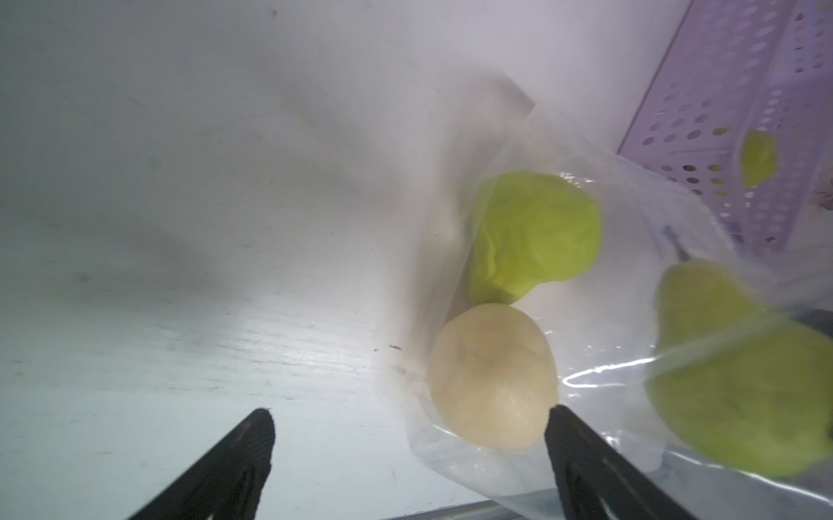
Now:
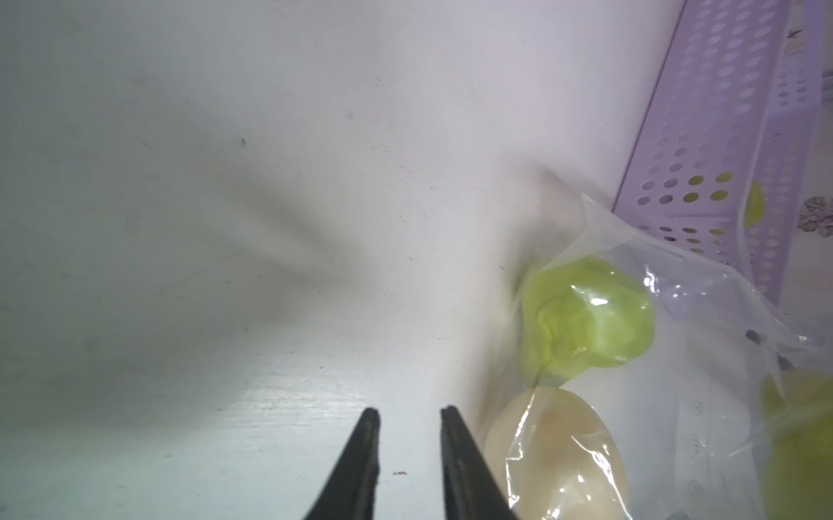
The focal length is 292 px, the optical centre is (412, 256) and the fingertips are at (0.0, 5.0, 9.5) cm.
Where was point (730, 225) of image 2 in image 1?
[727, 158]
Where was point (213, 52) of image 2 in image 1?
out of view
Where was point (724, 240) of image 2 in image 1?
[722, 177]
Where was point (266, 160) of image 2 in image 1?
[291, 35]
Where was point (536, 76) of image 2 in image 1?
out of view
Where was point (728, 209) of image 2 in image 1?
[727, 143]
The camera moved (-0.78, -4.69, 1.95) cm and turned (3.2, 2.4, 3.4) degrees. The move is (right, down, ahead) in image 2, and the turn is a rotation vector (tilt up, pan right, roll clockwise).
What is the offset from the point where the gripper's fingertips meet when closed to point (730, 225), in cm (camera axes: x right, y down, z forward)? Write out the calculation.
In image 1: (727, 158)
Lens distortion: small
Without the rotation = (727, 158) rotated by (-3.2, -2.4, -3.4) degrees = (691, 163)
Disparity in y = 163 − 225 = -62 px
Pixels from centre = 163 − 256 = -93 px
Depth = (focal length × move down − pixels from centre × move ahead) ÷ disparity = (292 × (-4.69) − (-93) × 1.95) ÷ (-62) = (-1369.48 − (-181.35)) ÷ (-62) = -1188.13 ÷ (-62) = 19.2 cm
Right of the camera ≈ 21.0 cm
Down from the camera ≈ -1.9 cm
Offset = (right, down, depth) − fingertips = (21.0, -1.9, 19.2) − (0.0, 5.0, 9.5) = (21.0, -6.9, 9.7) cm
Between the fingers? no
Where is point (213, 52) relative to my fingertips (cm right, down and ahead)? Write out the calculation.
In image 1: out of view, so can't triangulate
Depth by eye ≈ 10.1 cm
Right of the camera ≈ -6.9 cm
Down from the camera ≈ -6.6 cm
Offset = (right, down, depth) − fingertips = (-6.9, -6.6, 10.1) − (0.0, 5.0, 9.5) = (-6.9, -11.6, 0.6) cm
Between the fingers? no
